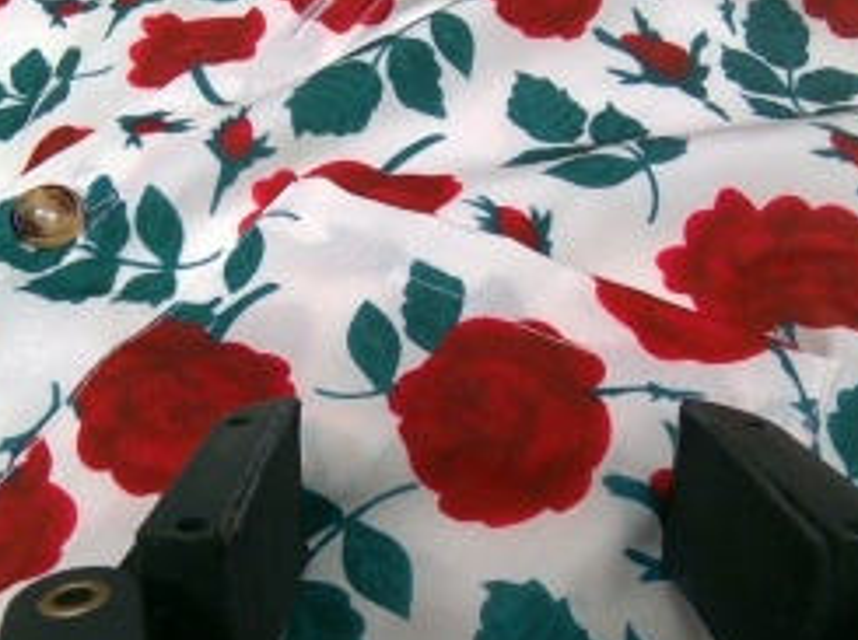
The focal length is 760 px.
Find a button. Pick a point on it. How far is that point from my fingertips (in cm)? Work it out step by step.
Where the fingertips would meet: pixel (479, 449), depth ≈ 11.2 cm
Button: pixel (47, 211), depth ≈ 13.7 cm
Forward = object depth - fingertip depth = 13.7 - 11.2 = 2.5 cm
Right of the fingertips ≈ -7.6 cm
Down from the fingertips ≈ -4.2 cm
Total distance = √(forward² + right² + down²) = √(2.5² + (-7.6)² + (-4.2)²) = 9.0 cm
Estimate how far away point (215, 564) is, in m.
0.066
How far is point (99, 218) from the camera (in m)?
0.136
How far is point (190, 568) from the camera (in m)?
0.066
